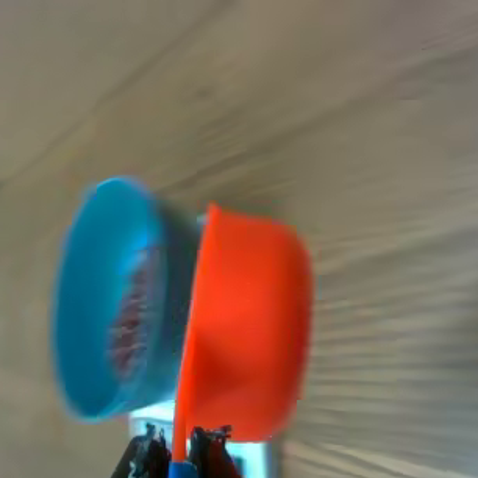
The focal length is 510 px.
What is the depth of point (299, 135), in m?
0.36
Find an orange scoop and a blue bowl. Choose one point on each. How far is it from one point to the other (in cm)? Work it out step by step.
Orange scoop: at (250, 305), depth ≈ 11.4 cm
Blue bowl: at (125, 224), depth ≈ 40.7 cm
Offset across the image ≈ 8.3 cm
Depth offset = 40.7 - 11.4 = 29.3 cm
Straight-line distance = √(offset across the image² + depth offset²) = √(8.3² + 29.3²) = 30.5 cm
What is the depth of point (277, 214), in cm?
36.6
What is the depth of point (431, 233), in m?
0.27
